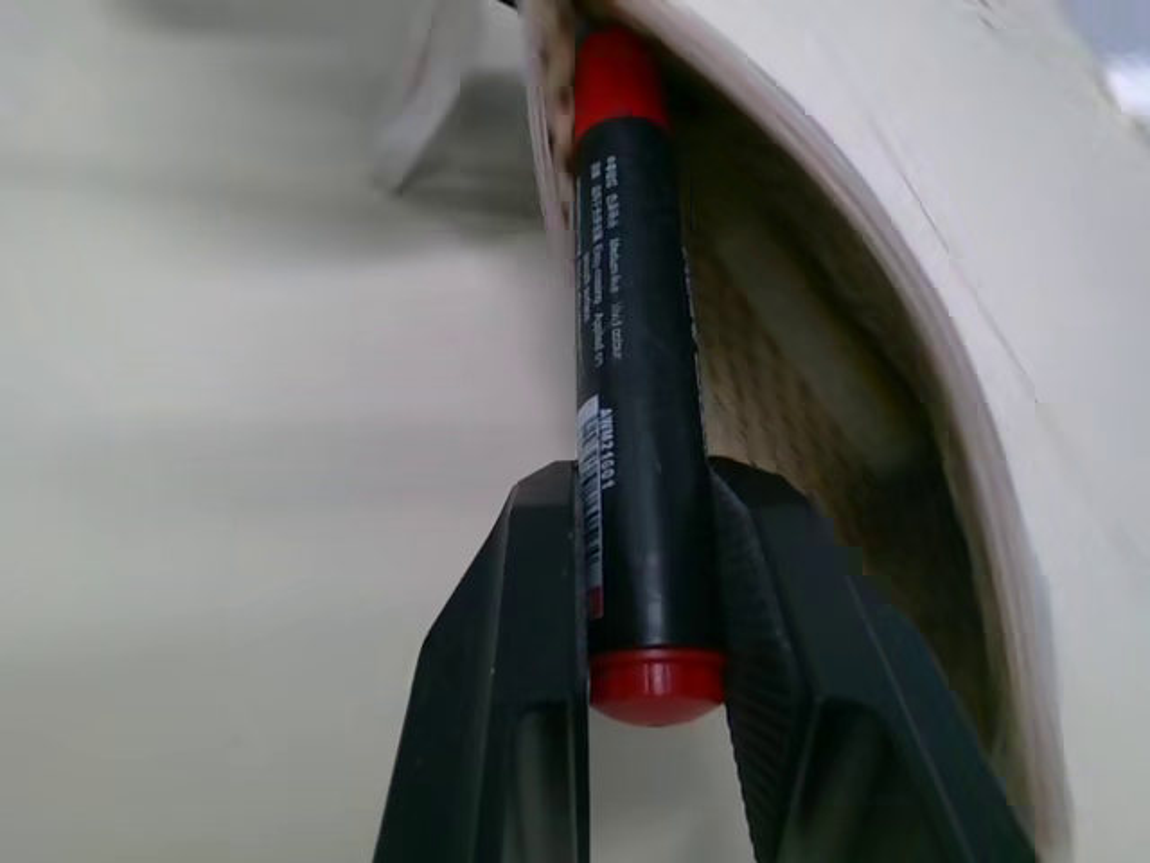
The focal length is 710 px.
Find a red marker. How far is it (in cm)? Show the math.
Position in the image: (628, 360)
Endpoints: (577, 380), (695, 372)
Size in the image = √((695 − 577)² + (380 − 372)²) = 118 px
Real size ≈ 1.7 cm
Depth = focal length × real size ÷ size in the image = 710 × 1.7 ÷ 118 = 10.2 cm
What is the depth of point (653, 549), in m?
0.083
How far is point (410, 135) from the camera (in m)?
0.167
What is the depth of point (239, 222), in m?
0.139
